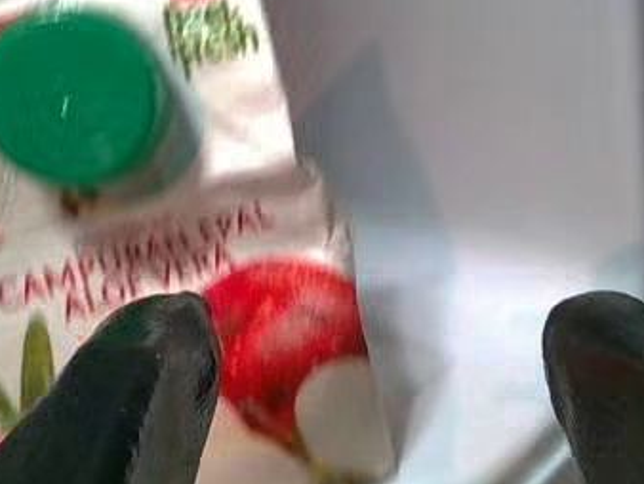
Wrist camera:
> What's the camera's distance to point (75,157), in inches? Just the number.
5.1
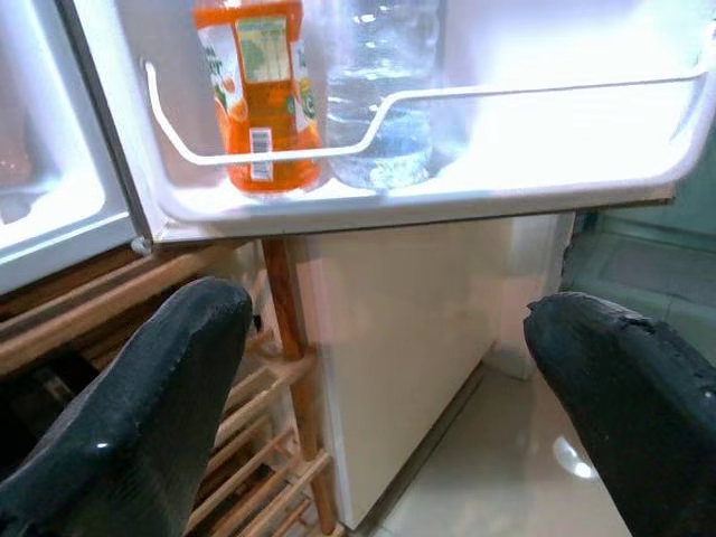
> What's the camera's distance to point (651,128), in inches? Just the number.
10.4
